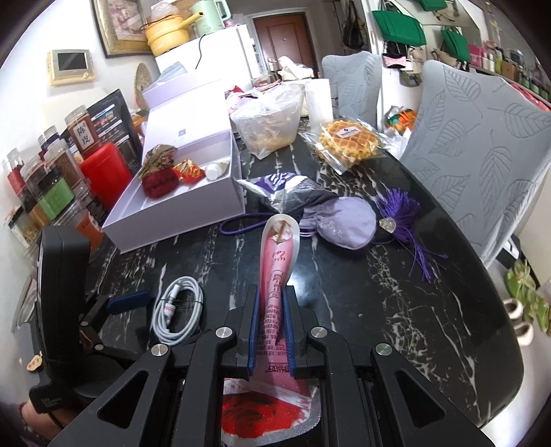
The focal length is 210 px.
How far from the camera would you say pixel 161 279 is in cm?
23.3

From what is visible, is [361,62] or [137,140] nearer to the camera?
[137,140]

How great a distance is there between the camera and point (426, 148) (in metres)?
0.422

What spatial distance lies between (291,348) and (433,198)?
0.281 metres

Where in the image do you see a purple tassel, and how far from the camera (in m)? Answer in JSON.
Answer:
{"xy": [403, 213], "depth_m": 0.207}

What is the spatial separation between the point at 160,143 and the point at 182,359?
0.494 meters

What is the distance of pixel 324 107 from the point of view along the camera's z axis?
34.8cm

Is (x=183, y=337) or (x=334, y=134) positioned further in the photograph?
(x=334, y=134)

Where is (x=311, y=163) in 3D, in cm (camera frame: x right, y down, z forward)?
(6.9, -12.2, 34.2)

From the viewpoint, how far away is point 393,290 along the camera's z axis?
162mm

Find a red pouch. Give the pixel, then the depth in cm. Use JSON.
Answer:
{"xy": [158, 184], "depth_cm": 35.7}

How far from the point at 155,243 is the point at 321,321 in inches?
10.10

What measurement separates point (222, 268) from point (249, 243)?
0.138 ft

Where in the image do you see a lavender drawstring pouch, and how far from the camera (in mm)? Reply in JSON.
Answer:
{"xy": [344, 220], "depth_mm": 191}

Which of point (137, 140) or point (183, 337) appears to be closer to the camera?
point (183, 337)

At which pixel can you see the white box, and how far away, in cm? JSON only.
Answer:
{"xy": [165, 213], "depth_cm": 26.0}

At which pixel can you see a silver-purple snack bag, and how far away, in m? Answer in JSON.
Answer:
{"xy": [276, 193], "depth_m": 0.238}

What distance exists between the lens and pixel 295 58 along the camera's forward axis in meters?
2.798

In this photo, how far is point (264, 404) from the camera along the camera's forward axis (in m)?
0.075

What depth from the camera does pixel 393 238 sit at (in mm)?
200

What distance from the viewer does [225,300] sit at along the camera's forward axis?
197 mm

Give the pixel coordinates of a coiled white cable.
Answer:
[177,311]

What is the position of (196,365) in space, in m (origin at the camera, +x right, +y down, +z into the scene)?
(-0.024, 0.042, 0.056)
